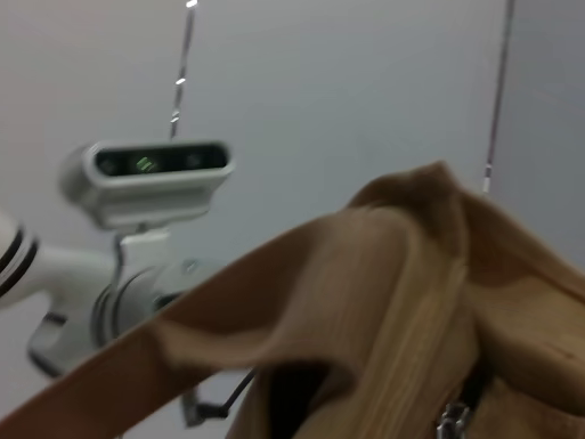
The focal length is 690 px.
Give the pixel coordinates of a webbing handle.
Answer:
(107,395)

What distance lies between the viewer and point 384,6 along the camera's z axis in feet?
2.786

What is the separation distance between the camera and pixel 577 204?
761mm

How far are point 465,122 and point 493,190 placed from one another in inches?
3.71

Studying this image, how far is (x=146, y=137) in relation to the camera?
790 millimetres

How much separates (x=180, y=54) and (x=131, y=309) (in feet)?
1.704

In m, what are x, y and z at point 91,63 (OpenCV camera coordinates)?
(-0.223, -0.174, 0.777)

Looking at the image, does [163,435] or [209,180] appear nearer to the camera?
[209,180]

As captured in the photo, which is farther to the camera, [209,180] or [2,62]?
[2,62]

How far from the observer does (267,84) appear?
820 mm

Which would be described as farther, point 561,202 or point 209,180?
point 561,202

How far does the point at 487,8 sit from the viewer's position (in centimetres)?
87.8

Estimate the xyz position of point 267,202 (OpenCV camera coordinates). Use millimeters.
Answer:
(-30, -20, 823)

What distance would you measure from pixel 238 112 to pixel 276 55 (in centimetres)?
8.3

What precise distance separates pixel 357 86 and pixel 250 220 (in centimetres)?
21.2

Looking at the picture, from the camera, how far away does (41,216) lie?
0.769 metres

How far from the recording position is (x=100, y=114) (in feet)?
2.560

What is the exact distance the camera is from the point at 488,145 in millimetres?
883
